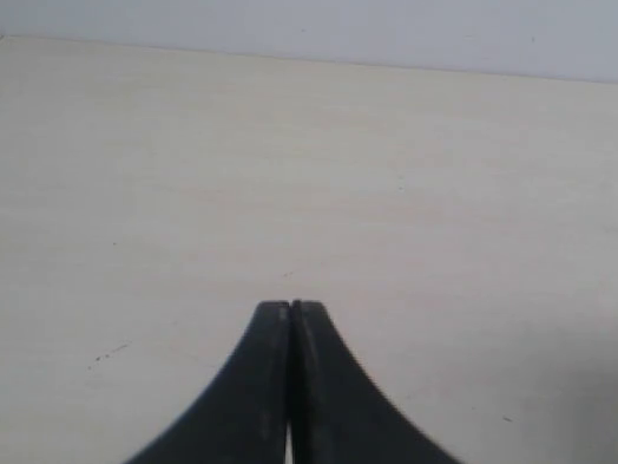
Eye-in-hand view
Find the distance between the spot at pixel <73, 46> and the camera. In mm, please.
It's about 644 millimetres away.

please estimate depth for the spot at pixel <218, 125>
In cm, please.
That's 53 centimetres.

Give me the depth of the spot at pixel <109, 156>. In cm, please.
Estimated at 47 centimetres.

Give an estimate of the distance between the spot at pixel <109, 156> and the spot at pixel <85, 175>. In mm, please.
They're about 31 millimetres apart.

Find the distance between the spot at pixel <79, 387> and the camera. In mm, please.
Approximately 308 millimetres.

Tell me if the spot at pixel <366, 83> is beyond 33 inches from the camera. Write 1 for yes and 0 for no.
0

